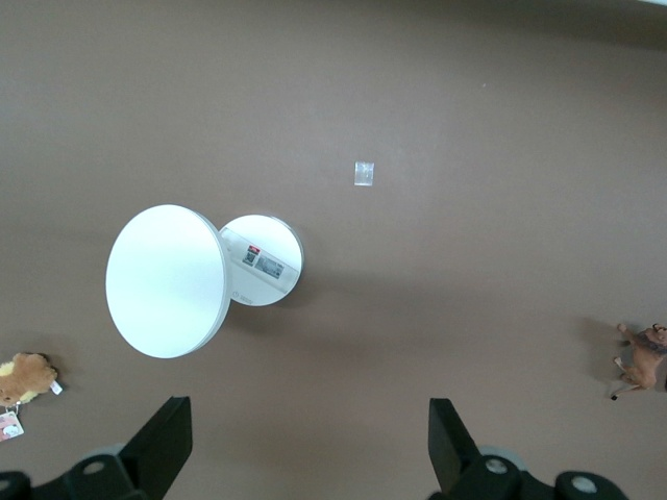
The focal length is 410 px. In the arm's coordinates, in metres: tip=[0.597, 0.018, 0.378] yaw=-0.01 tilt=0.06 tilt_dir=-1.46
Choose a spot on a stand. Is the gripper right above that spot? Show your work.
Stand: pixel (263, 259)
Going straight down, the gripper lands at: (327, 257)
Offset right in the picture ≈ -0.082 m
Offset up in the picture ≈ 0.002 m
Picture right, in the arm's axes = (cos(yaw), sin(yaw)) = (cos(-0.01), sin(-0.01)) = (1.000, -0.010)
Picture up, in the arm's axes = (-sin(yaw), cos(yaw)) = (0.010, 1.000)
Move = offset right · picture right + offset up · picture up = -0.082 · (1.000, -0.010) + 0.002 · (0.010, 1.000) = (-0.082, 0.003) m
New position = tip + move = (0.597, 0.018) + (-0.082, 0.003) = (0.515, 0.021) m
Length of the move = √((-0.082)² + 0.003²) = 0.082 m
Lined up (within 0.02 m)? 0.082 ≥ 0.02, so no
